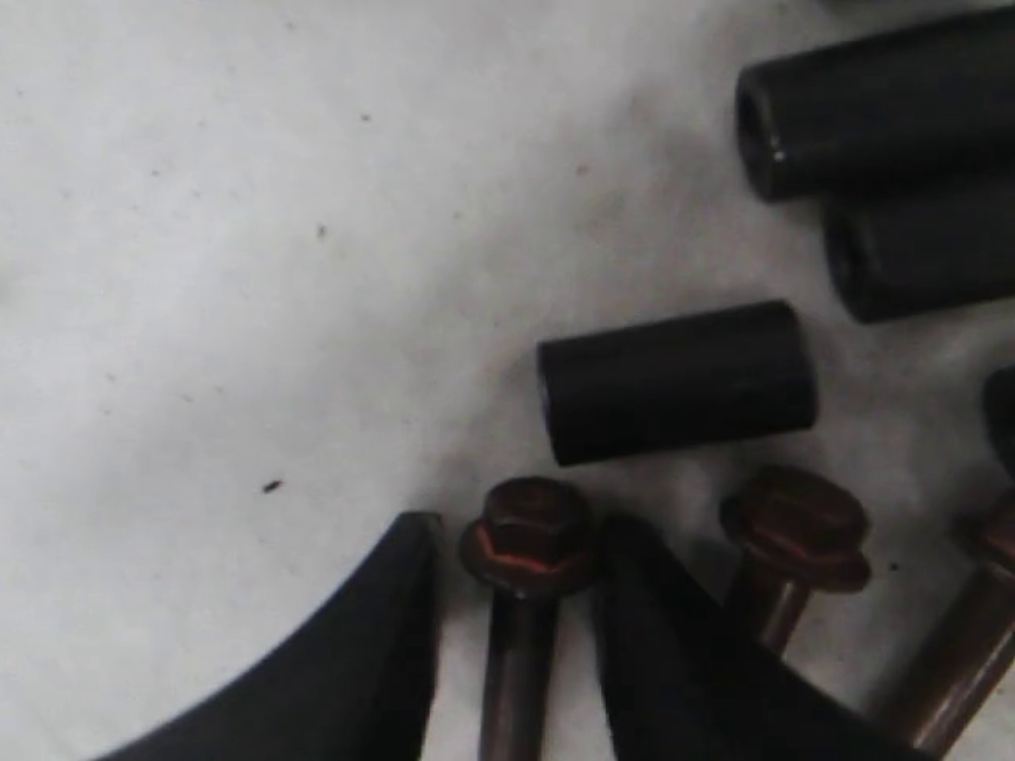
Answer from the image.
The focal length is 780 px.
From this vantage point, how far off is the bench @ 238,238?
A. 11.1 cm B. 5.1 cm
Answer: A
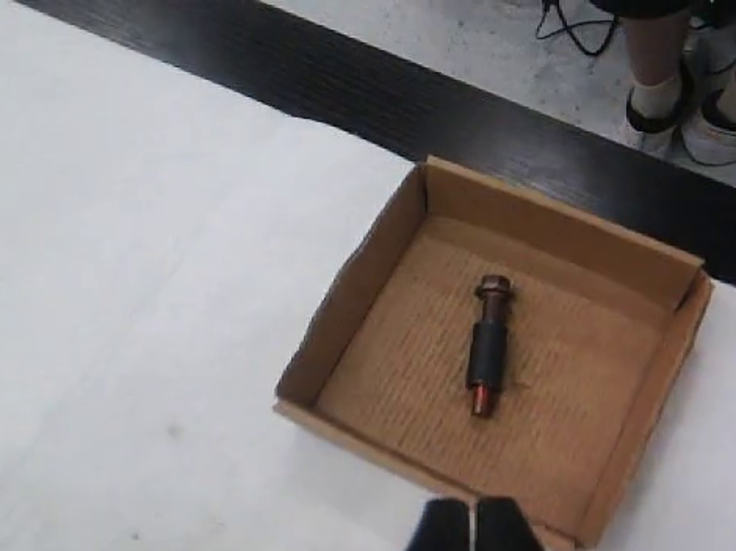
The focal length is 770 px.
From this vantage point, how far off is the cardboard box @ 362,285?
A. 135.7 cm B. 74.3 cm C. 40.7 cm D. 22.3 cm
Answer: C
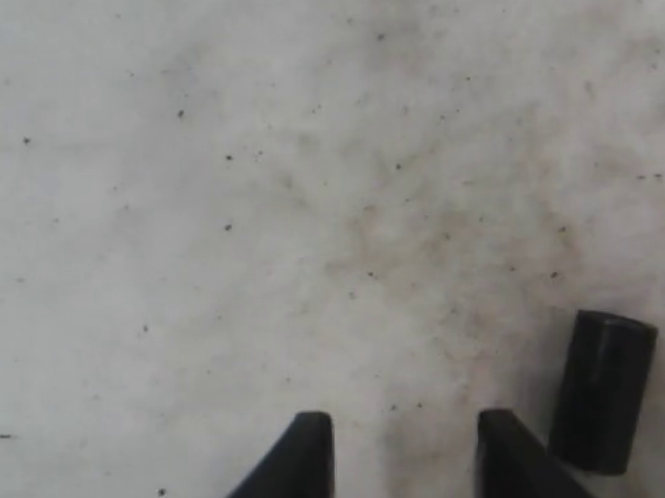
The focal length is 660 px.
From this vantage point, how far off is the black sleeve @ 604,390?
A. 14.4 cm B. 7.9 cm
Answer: A
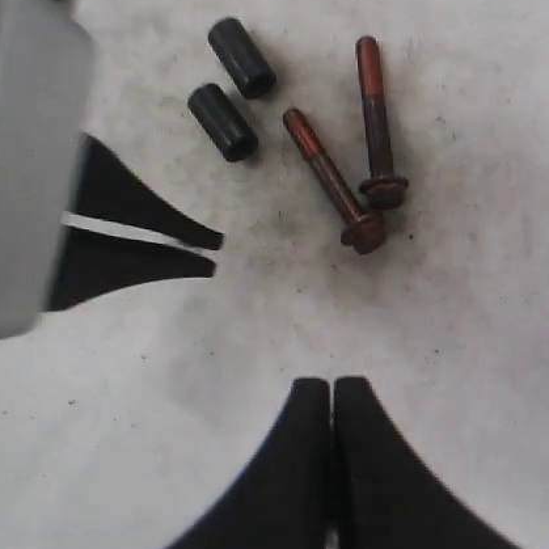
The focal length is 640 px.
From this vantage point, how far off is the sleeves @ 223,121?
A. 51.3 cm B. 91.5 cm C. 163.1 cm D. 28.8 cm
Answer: D
